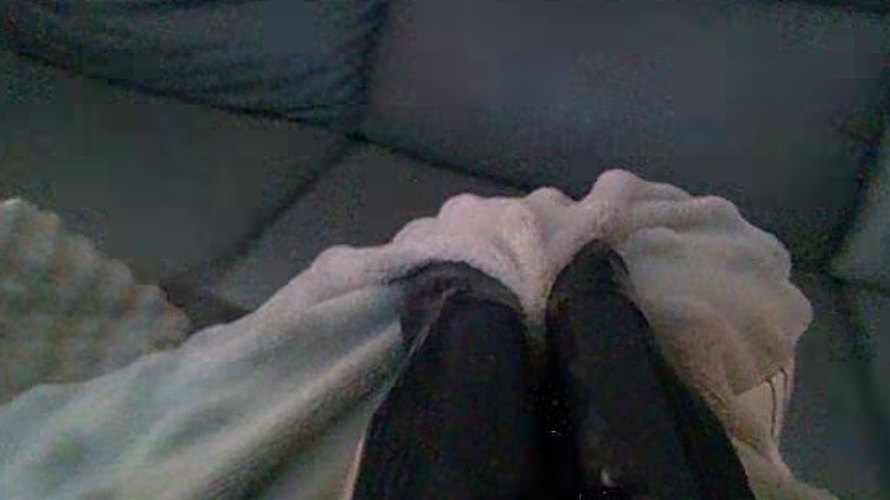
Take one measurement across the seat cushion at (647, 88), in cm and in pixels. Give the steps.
True size ~ 48.2 cm
Endpoints: (389, 21), (867, 145)
Apparent size = sqrt((867 - 389)**2 + (145 - 21)**2) = 494 px
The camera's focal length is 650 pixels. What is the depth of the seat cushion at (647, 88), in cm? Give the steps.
Distance from the camera = focal length * true size / apparent size = 650 * 48.2 / 494 = 63.4 cm
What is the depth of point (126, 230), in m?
0.54
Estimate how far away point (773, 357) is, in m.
0.12
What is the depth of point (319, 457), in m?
0.09
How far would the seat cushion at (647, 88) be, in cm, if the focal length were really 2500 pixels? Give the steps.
Distance from the camera = focal length * true size / apparent size = 2500 * 48.2 / 494 = 243.9 cm
